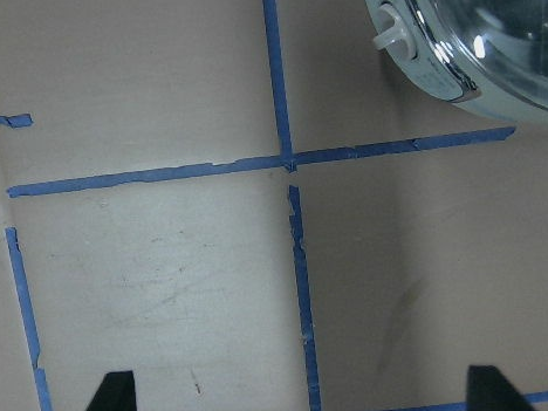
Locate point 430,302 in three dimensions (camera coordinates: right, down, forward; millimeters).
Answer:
(134, 83, 473)

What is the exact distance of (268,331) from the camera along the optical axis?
47.7cm

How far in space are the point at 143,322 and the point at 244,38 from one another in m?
0.256

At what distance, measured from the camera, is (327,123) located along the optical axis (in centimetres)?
43.9

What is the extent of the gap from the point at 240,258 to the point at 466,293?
0.195 m

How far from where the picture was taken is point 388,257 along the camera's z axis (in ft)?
1.521

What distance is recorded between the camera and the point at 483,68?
286 millimetres

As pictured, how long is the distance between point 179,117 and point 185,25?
7.3 cm

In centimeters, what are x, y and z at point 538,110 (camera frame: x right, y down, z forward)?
(14.7, -5.3, 30.5)

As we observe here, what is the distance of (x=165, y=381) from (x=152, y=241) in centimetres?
12.8

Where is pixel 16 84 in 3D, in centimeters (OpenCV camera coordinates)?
(-20.8, -9.8, 42.9)

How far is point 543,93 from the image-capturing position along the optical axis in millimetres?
294

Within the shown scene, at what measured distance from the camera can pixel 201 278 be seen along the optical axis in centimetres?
46.6

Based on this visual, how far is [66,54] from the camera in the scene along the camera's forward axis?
424mm

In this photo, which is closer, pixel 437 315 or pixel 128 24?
pixel 128 24

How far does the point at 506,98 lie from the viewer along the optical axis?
11.92 inches

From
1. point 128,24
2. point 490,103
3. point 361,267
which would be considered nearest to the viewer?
point 490,103

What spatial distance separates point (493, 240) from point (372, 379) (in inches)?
6.30

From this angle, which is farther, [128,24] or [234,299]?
[234,299]

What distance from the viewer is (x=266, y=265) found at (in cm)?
46.4

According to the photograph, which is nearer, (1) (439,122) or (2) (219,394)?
(1) (439,122)

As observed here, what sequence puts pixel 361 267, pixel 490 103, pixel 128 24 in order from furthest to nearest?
1. pixel 361 267
2. pixel 128 24
3. pixel 490 103

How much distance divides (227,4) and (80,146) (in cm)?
16.7
